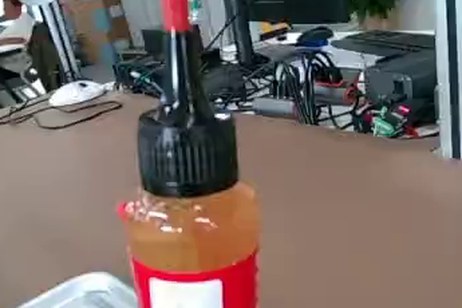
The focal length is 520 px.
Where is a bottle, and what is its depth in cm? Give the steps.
Location: (192, 222)
Endpoints: (128, 246), (257, 228)
Apparent size = sqrt((257 - 128)**2 + (246 - 228)**2) = 130 px
Physical size ~ 2.9 cm
Depth = focal length * physical size / apparent size = 520 * 2.9 / 130 = 11.6 cm
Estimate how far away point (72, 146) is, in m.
0.876
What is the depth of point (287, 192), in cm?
55.6
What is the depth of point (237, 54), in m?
1.225
